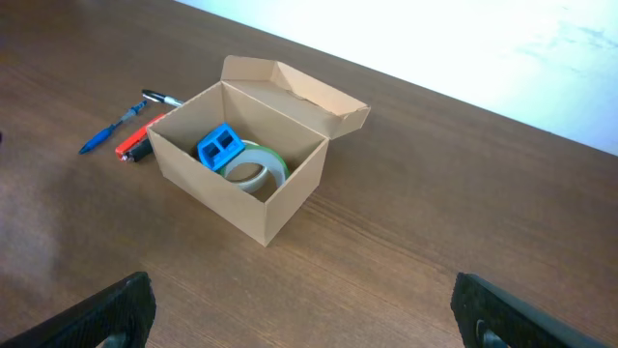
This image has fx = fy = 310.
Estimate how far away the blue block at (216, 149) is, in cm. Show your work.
True size: about 5.8 cm
Edge pixels: (201, 162), (235, 134)
Apparent size = sqrt((235 - 201)^2 + (162 - 134)^2) = 44 px
Distance = focal length * true size / apparent size = 310 * 5.8 / 44 = 40.9 cm
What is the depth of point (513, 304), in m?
0.07
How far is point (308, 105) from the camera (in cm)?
52.8
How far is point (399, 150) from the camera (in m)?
0.56
